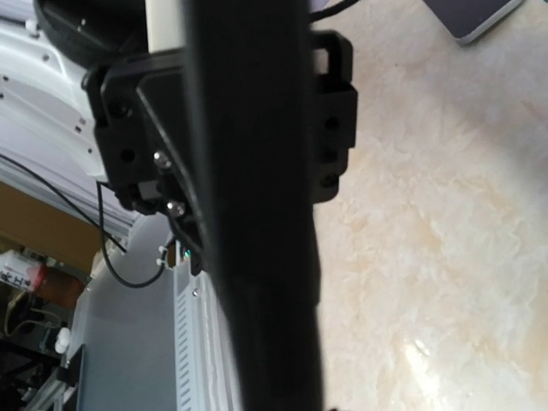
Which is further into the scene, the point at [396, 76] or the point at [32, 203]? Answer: the point at [32, 203]
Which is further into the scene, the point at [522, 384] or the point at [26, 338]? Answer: the point at [26, 338]
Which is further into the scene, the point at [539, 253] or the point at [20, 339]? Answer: the point at [20, 339]
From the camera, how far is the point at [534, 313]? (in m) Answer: approx. 0.211 metres
